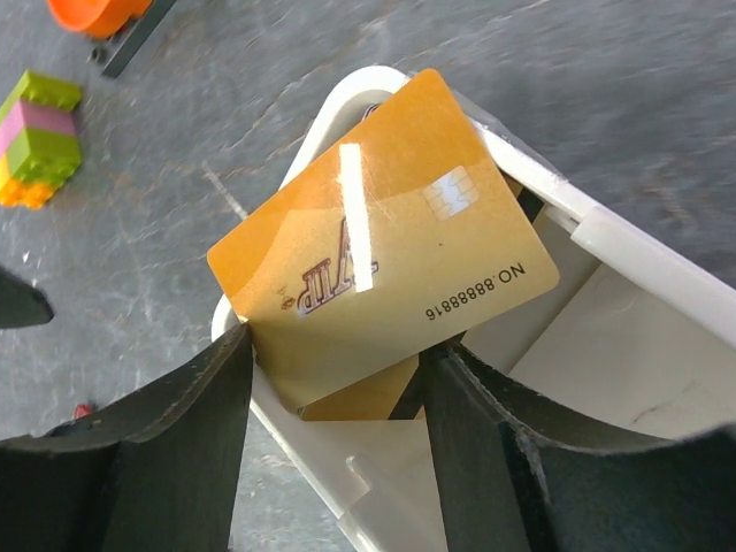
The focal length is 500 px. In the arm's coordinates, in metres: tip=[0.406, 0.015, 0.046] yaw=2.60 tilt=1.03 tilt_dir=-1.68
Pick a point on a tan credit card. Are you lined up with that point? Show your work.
Tan credit card: at (385, 253)
Spot straight below the gripper: (336, 333)
Error right in the picture: about 0.031 m
Error up in the picture: about 0.022 m
Picture right, in the arm's axes = (cos(yaw), sin(yaw)) = (cos(2.60), sin(2.60)) = (-0.857, 0.516)
Picture up, in the arm's axes = (-sin(yaw), cos(yaw)) = (-0.516, -0.857)
Move = error right * picture right + error up * picture up = 0.031 * (-0.857, 0.516) + 0.022 * (-0.516, -0.857) = (-0.038, -0.003) m
Target = tip + move = (0.406, 0.015) + (-0.038, -0.003) = (0.368, 0.012) m
Length of the move = sqrt((-0.038)^2 + (-0.003)^2) = 0.038 m
Lined up (within 0.02 m)? 0.038 >= 0.02, so no
